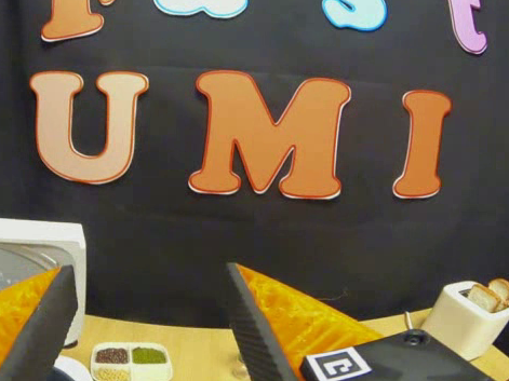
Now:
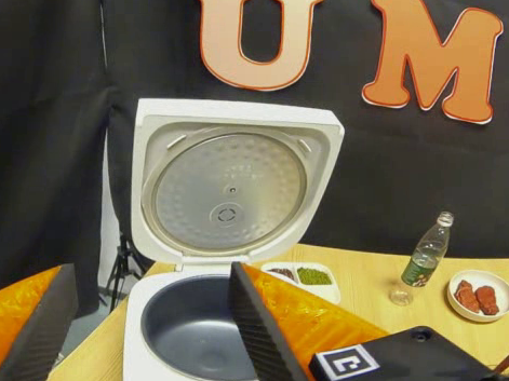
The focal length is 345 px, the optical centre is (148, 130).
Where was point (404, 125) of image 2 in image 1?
[238, 209]
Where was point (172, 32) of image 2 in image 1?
[16, 123]
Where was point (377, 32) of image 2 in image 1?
[203, 119]
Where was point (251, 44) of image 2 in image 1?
[80, 138]
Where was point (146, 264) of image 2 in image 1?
hidden
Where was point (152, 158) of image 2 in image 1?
out of view
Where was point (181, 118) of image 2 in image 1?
out of view
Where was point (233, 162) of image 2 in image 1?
out of view
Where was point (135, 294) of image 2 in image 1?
out of view
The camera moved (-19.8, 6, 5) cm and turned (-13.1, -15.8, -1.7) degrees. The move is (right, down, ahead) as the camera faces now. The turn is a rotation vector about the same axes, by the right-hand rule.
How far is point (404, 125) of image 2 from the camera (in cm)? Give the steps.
In image 1: (238, 209)
Lens distortion: too large to triangulate
Depth by eye ≈ 65.4 cm
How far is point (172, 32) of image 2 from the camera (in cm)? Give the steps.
In image 1: (16, 123)
Lens distortion: too large to triangulate
Depth by eye ≈ 99.3 cm
